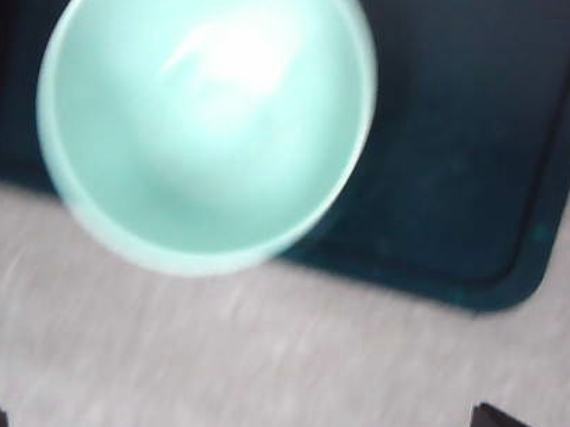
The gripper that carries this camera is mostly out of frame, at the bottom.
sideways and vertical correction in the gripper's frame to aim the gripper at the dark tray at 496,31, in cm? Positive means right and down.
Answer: [+10.6, -7.1]
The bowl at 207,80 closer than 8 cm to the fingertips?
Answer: No
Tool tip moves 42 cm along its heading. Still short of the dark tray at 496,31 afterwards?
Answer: No
